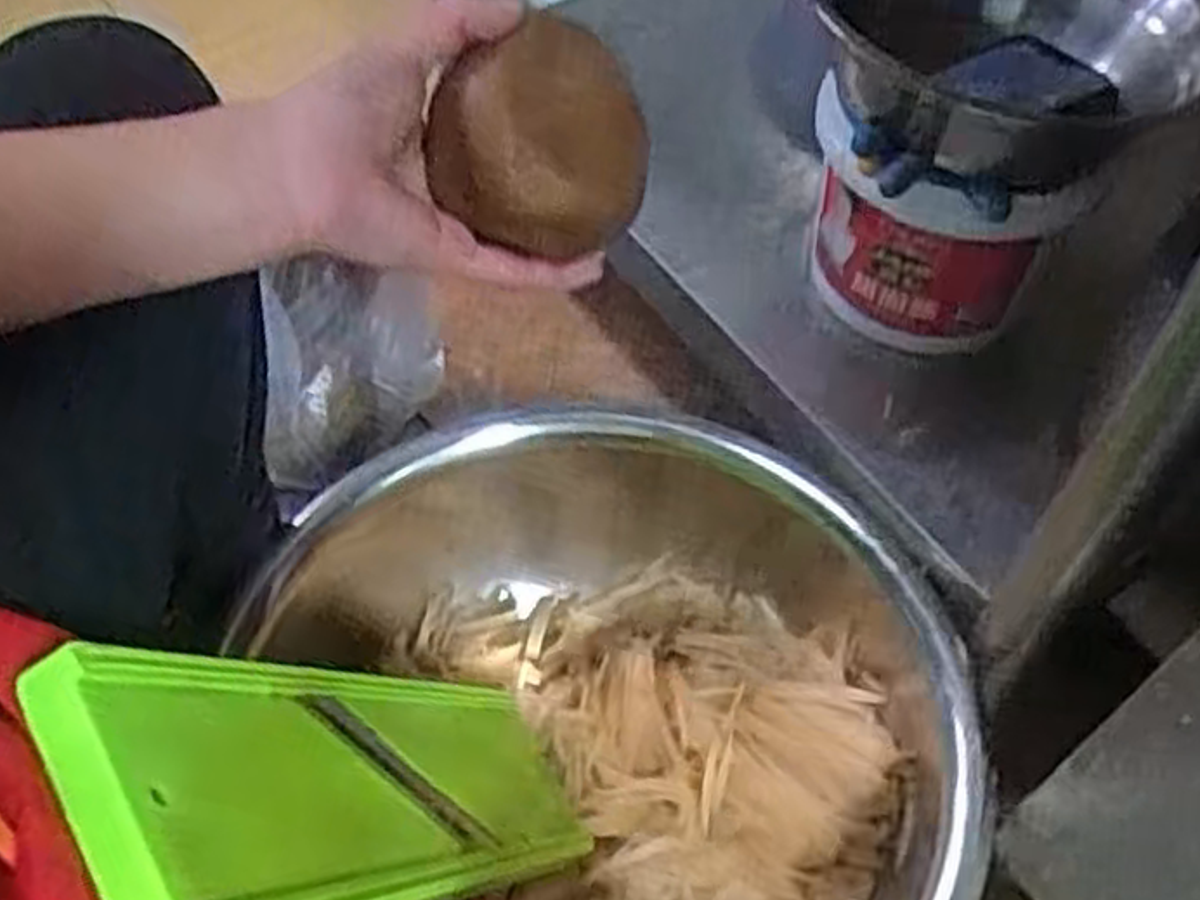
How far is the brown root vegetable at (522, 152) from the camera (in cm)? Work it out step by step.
Edges: (534, 11), (534, 258)
Physical span ≈ 11.0 cm
Span in pixels = 258 - 11 = 247 px
Focal length ≈ 1240 px
Depth = focal length × physical span / span in pixels = 1240 × 11.0 / 247 = 55.2 cm
